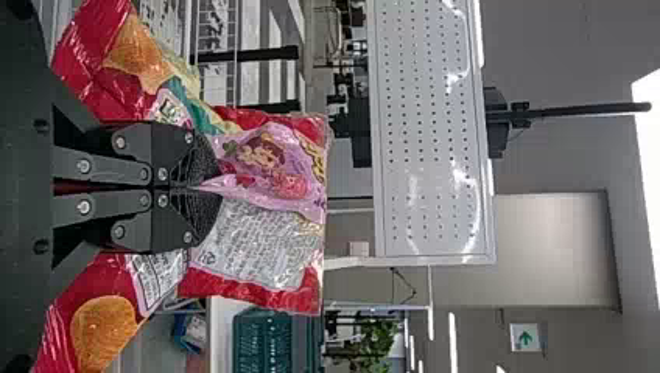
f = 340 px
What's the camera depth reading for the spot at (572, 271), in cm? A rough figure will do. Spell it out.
two hundred five centimetres
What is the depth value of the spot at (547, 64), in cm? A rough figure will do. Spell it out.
two hundred sixty-seven centimetres
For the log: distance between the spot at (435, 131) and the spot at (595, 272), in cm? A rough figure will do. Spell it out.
two hundred twelve centimetres
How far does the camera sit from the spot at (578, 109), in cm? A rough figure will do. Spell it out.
one hundred forty centimetres
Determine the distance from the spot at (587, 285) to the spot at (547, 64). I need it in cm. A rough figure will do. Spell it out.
one hundred seventy-one centimetres
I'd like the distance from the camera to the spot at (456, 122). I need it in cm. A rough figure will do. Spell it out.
fifty-eight centimetres
